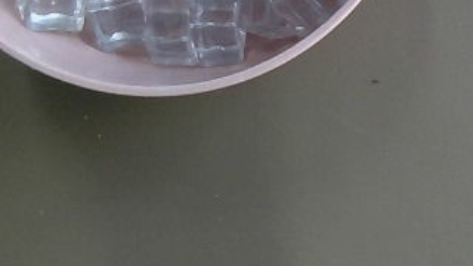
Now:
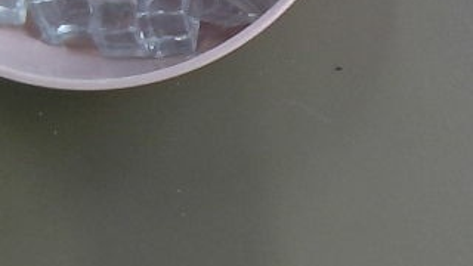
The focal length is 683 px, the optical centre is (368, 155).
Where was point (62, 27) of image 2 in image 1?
[116, 35]
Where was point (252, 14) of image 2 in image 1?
[299, 27]
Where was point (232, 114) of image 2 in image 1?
[271, 123]
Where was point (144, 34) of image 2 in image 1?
[194, 44]
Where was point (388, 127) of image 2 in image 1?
[421, 140]
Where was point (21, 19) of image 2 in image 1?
[78, 27]
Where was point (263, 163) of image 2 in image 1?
[300, 171]
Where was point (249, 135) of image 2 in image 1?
[286, 143]
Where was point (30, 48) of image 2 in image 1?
[83, 53]
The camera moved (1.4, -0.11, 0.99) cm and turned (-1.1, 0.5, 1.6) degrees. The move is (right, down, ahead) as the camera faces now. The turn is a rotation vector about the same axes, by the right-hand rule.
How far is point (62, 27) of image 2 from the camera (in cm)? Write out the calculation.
Match in image 1: (116, 35)
Lens distortion: small
With the camera's turn undone = (116, 35) rotated by (1.1, -0.5, -1.6) degrees = (105, 28)
Disparity in x = 105 - 62 = 43 px
Pixels from centre = 105 - 368 = -263 px
Depth = (focal length * move right - pixels from centre * move ahead) / disparity = (683 * 1.4 - (-263) * 0.99) / 43 = (956.2 - (-260.37)) / 43 = 1216.57 / 43 = 28.3 cm
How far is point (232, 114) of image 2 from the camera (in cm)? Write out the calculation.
Match in image 1: (271, 123)
Lens distortion: small
With the camera's turn undone = (271, 123) rotated by (1.1, -0.5, -1.6) degrees = (264, 113)
Disparity in x = 264 - 232 = 32 px
Pixels from centre = 264 - 368 = -104 px
Depth = (focal length * move right - pixels from centre * move ahead) / disparity = (683 * 1.4 - (-104) * 0.99) / 32 = (956.2 - (-102.96)) / 32 = 1059.16 / 32 = 33.1 cm
